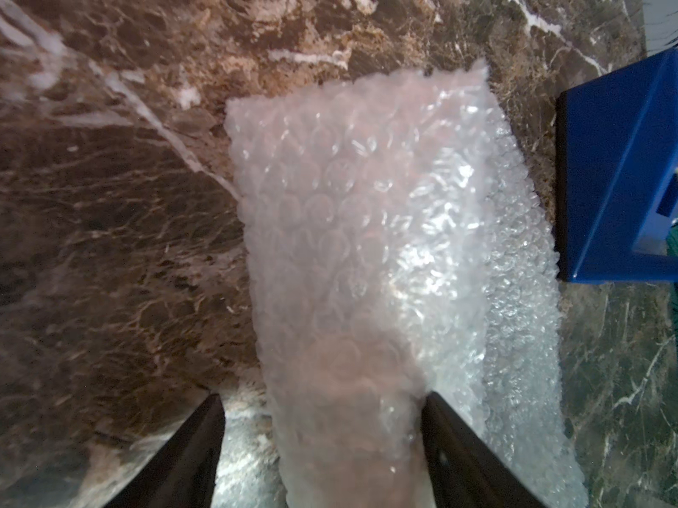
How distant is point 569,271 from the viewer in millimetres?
234

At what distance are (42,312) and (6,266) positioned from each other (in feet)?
0.053

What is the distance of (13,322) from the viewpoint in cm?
8.0

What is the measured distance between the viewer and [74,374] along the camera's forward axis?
87mm

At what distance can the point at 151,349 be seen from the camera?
98mm

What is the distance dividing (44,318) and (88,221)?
3.1 cm

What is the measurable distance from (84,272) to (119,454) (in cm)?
5.9

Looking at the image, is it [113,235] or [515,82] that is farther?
[515,82]

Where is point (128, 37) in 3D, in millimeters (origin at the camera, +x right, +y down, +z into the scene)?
(-75, -73, 95)

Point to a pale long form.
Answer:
[339, 386]

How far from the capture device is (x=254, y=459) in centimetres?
11.5

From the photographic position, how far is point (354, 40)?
0.145m

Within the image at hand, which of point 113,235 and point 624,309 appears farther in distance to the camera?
point 624,309

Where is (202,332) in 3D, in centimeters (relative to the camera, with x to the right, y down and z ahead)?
(-5.2, 2.8, 10.6)

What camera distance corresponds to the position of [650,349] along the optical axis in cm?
34.6

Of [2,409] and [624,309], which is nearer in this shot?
[2,409]

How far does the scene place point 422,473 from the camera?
9.4cm
